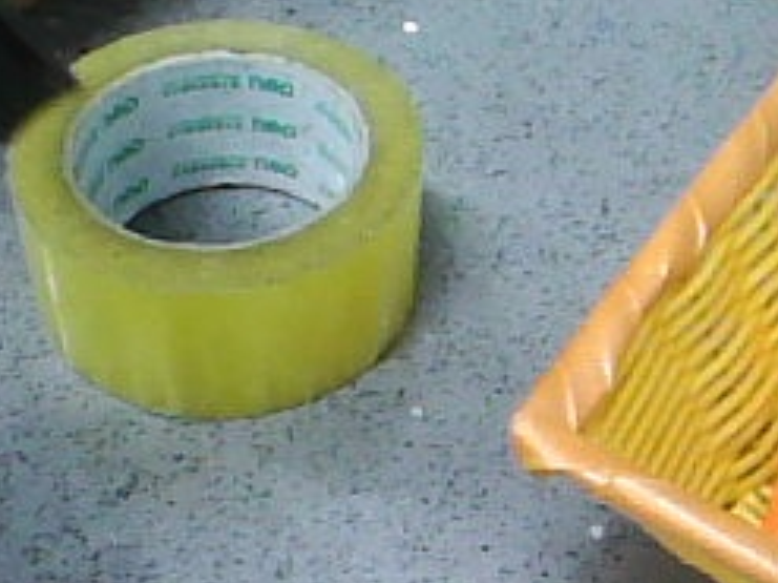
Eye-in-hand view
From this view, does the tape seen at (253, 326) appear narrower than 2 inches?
no
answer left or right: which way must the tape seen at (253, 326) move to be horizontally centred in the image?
right
